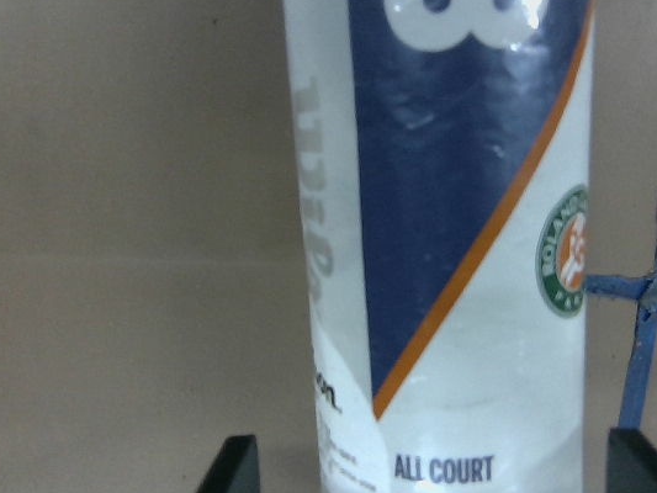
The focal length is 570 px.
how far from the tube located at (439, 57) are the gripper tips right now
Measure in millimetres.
109 millimetres
